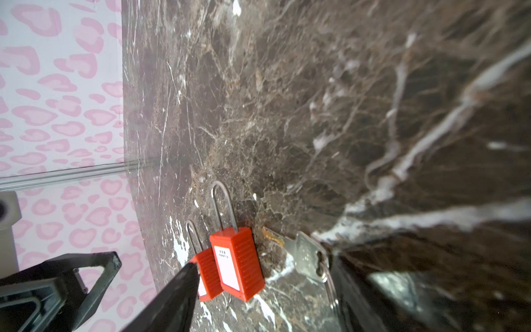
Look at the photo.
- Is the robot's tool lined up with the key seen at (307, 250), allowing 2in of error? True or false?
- True
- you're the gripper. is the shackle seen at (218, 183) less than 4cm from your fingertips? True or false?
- False
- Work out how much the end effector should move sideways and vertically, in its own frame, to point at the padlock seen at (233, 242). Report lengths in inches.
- 0.8in left, 0.8in down
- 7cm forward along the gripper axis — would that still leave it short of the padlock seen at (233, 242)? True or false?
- False
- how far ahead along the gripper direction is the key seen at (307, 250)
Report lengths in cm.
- Around 1.6cm
